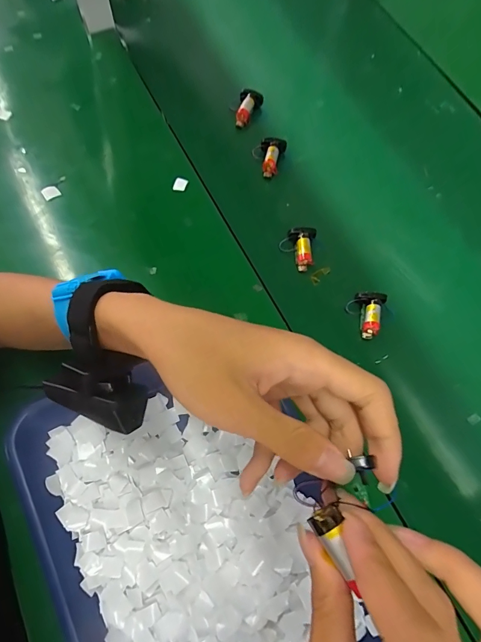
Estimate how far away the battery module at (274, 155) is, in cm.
48.0
